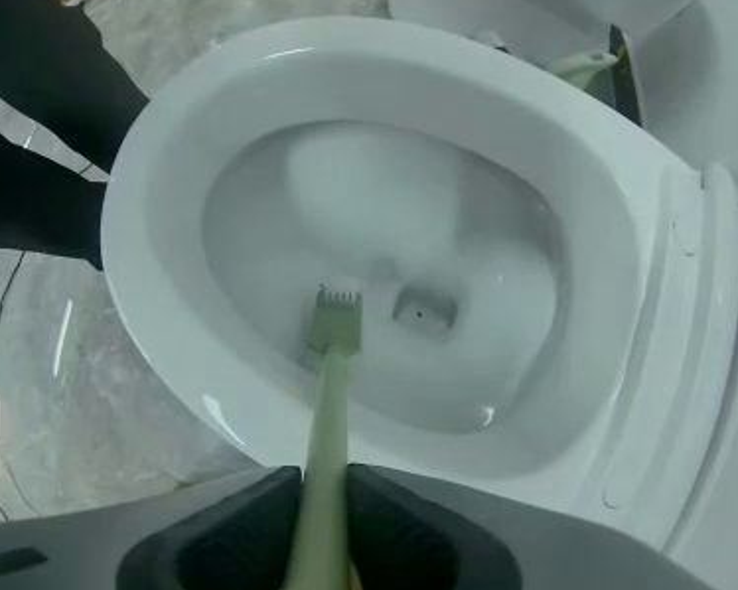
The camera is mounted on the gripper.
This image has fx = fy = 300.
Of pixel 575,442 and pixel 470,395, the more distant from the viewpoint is pixel 470,395.
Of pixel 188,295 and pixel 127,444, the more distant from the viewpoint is pixel 127,444.
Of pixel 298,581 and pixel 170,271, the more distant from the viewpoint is pixel 170,271.
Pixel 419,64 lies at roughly 198mm from the camera.
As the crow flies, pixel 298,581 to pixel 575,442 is 187mm.
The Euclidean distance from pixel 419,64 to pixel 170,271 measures 234mm.
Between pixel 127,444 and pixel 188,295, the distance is 742mm.
